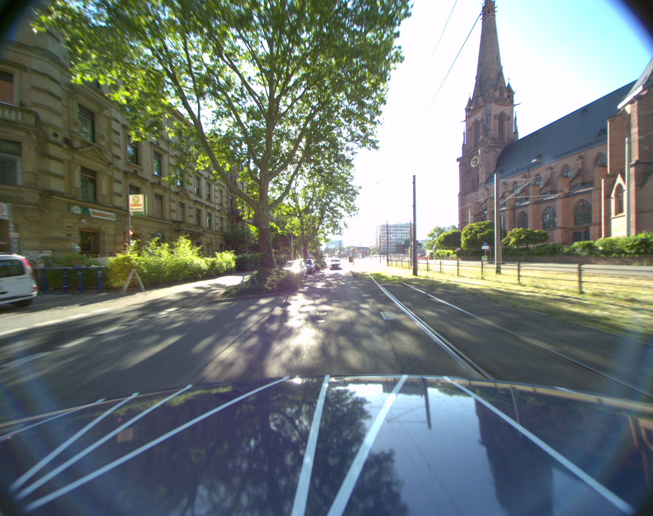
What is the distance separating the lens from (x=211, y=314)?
266 inches

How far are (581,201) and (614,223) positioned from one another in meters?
14.0

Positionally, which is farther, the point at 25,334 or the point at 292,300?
the point at 292,300

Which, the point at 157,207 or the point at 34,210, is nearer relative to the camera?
the point at 34,210

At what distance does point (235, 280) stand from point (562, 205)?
57.4 meters

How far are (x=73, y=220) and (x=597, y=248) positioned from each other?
156ft

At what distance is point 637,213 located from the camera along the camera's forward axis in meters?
26.8

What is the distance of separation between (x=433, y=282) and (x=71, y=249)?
64.7 feet

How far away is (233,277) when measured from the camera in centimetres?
1911

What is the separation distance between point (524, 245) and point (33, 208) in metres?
52.0

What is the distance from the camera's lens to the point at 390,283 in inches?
373

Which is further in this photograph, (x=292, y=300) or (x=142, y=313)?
(x=292, y=300)

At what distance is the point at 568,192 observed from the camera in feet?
138

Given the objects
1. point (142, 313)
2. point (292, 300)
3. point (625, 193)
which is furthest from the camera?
point (625, 193)

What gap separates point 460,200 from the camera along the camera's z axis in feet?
239

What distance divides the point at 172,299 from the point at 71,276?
19.9ft

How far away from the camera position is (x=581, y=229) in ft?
134

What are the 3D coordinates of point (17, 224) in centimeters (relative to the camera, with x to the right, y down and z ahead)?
(-1592, -184, 1176)

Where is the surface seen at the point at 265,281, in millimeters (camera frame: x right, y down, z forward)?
(-2802, 928, 10386)

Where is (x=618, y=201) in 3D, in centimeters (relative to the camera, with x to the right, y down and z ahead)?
(3789, -769, 2984)

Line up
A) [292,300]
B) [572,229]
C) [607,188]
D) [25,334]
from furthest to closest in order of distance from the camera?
1. [572,229]
2. [607,188]
3. [292,300]
4. [25,334]

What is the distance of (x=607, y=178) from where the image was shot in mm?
31093

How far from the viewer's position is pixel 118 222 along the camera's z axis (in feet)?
53.4
